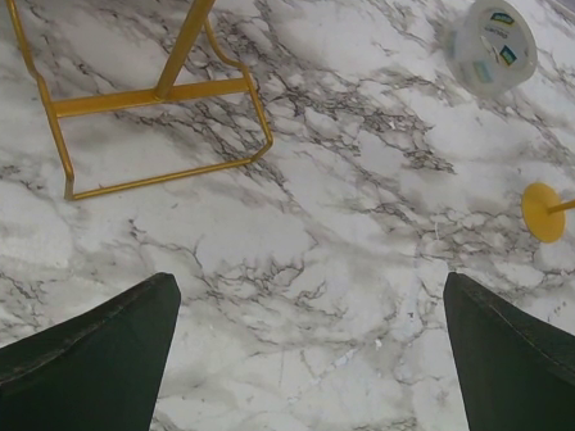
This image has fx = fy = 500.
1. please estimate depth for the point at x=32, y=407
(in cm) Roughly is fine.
About 8 cm.
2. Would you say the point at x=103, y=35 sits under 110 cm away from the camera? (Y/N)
Y
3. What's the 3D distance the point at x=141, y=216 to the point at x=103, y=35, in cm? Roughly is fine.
15 cm
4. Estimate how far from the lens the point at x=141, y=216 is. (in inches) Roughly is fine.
The point at x=141, y=216 sits about 16 in away.
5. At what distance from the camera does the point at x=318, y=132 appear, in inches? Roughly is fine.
Maybe 19 in.
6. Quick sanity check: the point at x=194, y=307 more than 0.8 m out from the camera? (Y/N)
N
